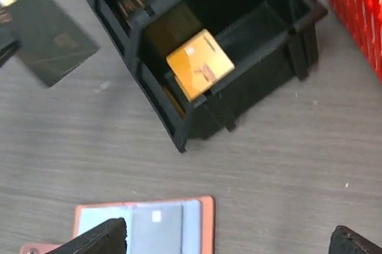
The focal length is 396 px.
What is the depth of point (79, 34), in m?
0.31
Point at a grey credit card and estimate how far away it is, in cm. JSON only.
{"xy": [155, 246], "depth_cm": 37.8}
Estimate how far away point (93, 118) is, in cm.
46.5
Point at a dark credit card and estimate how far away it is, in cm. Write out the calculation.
Position in the image: (34, 29)
Opposite edges: (19, 43), (58, 4)
Size in the image = √((58 - 19)² + (43 - 4)²) = 55 px
Real size ≈ 4.4 cm
Distance from the camera = focal length × real size / size in the image = 396 × 4.4 / 55 = 31.7 cm
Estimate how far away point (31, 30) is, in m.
0.30
